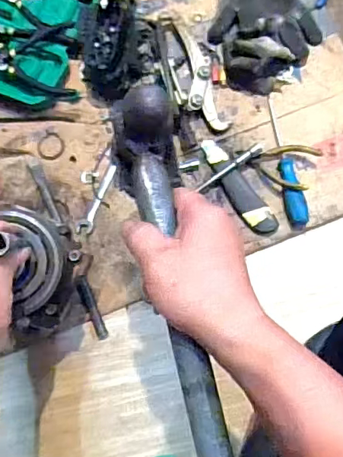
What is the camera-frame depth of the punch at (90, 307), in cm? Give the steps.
Edges: (79, 276), (103, 340)
Physical size parallel to the image plane: about 9.3 cm
Size in pixels = sqrt((103 - 79)^2 + (340 - 276)^2) = 68 px
Focal length: about 490 px
Distance from the camera = focal length * physical size / size in pixels = 490 * 9.3 / 68 = 67.0 cm
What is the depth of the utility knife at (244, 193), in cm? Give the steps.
Edges: (201, 141), (271, 234)
Physical size parallel to the image plane: about 16.4 cm
Size in pixels = sqrt((271 - 201)^2 + (234 - 141)^2) = 116 px
Distance from the camera = focal length * physical size / size in pixels = 490 * 16.4 / 116 = 69.3 cm
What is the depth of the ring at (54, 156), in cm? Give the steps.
Edges: (48, 130), (48, 160)
Physical size parallel to the image plane: about 4.4 cm
Size in pixels = 160 - 130 = 30 px
Distance from the camera = focal length * physical size / size in pixels = 490 * 4.4 / 30 = 71.9 cm
